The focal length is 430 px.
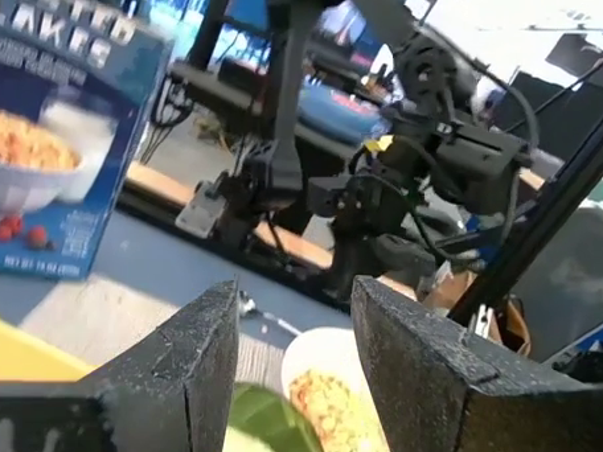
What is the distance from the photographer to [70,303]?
0.41m

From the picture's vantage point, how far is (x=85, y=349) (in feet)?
1.22

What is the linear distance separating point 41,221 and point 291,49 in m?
0.38

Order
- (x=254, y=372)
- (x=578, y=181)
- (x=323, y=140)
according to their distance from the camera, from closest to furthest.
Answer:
(x=254, y=372) < (x=578, y=181) < (x=323, y=140)

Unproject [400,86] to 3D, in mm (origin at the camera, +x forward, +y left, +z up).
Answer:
(437, -97, 139)

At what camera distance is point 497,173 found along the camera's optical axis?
400 mm

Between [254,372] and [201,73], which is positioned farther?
[201,73]

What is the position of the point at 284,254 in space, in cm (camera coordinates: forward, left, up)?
(65.2, 2.7, -4.3)

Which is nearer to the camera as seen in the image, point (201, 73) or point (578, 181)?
point (578, 181)

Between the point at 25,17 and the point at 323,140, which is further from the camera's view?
the point at 323,140

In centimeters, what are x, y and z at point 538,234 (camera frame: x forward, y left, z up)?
(58.5, -30.6, -1.1)

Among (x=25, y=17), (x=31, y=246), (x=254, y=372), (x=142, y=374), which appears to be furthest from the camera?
(x=254, y=372)

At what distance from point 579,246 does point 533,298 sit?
0.18 meters

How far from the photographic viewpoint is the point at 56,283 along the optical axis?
1.376 ft

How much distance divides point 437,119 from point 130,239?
0.39 metres

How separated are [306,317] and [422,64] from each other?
339mm

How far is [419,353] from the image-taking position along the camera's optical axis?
7.2 centimetres

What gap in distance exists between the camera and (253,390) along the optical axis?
28.6 cm

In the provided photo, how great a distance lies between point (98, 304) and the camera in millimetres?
424

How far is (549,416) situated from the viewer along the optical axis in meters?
0.05

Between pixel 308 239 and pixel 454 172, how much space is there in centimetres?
44.3

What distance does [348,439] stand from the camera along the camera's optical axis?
1.123 feet

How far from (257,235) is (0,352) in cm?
42.5
